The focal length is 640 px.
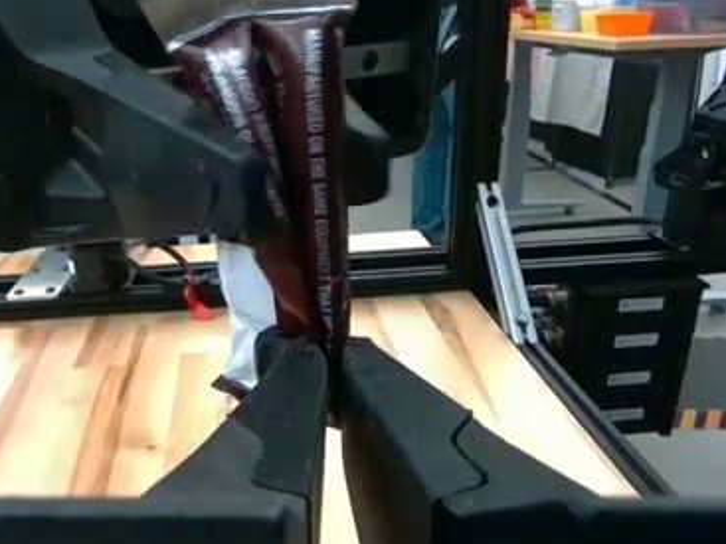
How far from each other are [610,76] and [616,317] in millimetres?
3554

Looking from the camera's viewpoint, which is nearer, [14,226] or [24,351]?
[14,226]

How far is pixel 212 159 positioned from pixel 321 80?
2.0 cm

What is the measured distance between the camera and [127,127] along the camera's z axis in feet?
0.34

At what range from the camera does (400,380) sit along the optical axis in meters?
0.09

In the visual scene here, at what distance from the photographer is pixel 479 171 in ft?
1.99

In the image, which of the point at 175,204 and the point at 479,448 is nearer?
the point at 479,448

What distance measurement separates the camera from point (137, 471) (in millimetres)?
386

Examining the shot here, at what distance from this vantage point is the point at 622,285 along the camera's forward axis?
0.67 meters

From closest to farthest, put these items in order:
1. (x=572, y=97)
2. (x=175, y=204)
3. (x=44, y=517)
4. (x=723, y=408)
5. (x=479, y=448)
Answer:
(x=44, y=517) < (x=479, y=448) < (x=175, y=204) < (x=723, y=408) < (x=572, y=97)

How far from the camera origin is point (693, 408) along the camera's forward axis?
6.573ft

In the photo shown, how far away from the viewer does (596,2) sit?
7.486ft

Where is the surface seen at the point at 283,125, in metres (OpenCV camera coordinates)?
(-0.012, -0.022, 0.097)

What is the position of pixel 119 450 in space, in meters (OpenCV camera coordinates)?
(-0.159, 0.117, 0.405)

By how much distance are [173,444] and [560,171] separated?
4276mm

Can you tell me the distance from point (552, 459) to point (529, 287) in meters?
0.28

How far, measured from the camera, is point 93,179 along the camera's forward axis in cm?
12.4

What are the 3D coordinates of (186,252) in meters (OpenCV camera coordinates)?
(-0.201, -0.022, 0.709)

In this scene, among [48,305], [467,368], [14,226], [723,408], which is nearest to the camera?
[14,226]

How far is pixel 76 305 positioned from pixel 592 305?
0.50 metres

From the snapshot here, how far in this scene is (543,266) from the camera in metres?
0.67

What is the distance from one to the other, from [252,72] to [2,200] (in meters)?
0.07

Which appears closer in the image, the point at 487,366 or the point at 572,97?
the point at 487,366
